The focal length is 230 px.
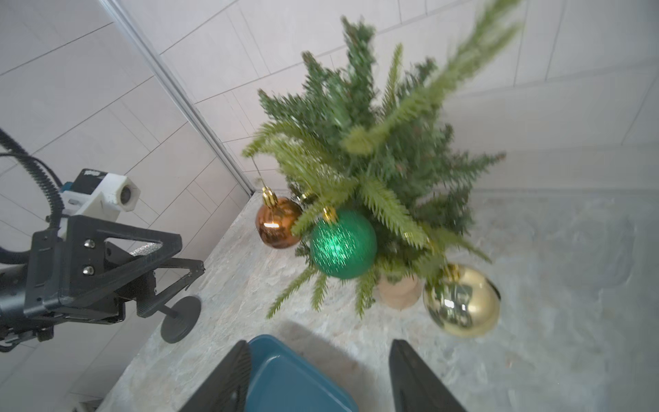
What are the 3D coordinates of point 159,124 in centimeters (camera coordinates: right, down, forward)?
(-47.0, -25.8, 67.7)

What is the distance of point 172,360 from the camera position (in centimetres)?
56.1

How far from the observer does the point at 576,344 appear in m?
0.31

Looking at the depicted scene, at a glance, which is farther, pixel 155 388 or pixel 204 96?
pixel 204 96

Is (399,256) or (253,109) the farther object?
(253,109)

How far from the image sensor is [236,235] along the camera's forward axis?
77.6 centimetres

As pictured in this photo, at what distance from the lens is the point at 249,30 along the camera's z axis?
1.603ft

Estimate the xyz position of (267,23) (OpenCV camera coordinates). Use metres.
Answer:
(-0.104, -0.365, 0.463)

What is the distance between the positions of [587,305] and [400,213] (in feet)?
1.24

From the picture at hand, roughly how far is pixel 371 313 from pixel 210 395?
1.365ft

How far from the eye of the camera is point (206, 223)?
82.1cm

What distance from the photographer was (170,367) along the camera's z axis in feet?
1.80

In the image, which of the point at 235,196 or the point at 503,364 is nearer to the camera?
the point at 503,364

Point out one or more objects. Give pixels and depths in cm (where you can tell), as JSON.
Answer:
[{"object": "pale gold ball", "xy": [462, 301], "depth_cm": 18.8}, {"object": "shiny copper-orange ball", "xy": [276, 225]}, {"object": "glittery green ball", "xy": [342, 244], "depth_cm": 18.2}]

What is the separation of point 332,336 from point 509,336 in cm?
28.3

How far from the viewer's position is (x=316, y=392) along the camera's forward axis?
1.294 ft

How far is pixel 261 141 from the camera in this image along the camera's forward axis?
0.18 meters

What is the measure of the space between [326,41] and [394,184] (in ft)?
1.23
